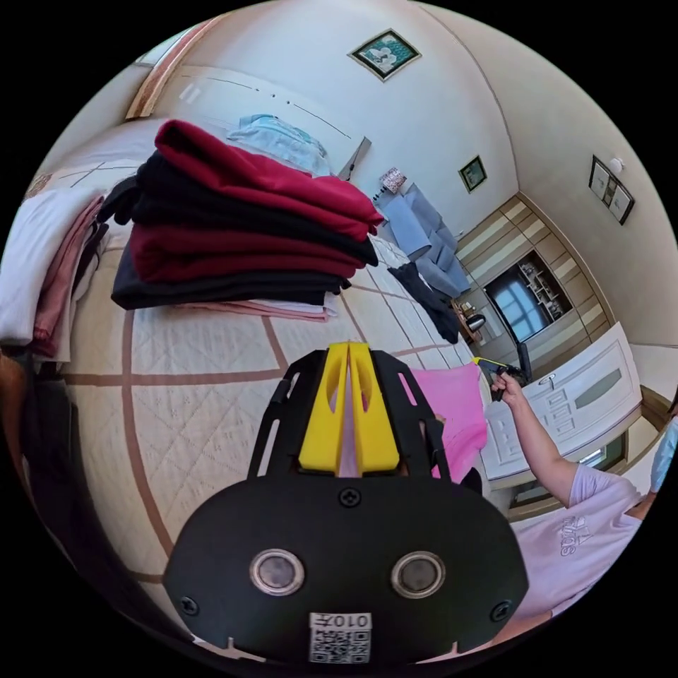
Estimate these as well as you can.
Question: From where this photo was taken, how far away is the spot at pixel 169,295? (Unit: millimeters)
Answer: 145

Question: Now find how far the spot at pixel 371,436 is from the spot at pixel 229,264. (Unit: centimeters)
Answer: 18.6

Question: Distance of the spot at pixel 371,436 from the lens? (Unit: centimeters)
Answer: 7.0

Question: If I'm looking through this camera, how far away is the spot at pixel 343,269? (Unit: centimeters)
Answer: 24.3

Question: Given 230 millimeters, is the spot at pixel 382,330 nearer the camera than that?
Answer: No.

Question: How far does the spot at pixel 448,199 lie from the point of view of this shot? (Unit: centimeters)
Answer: 225.9

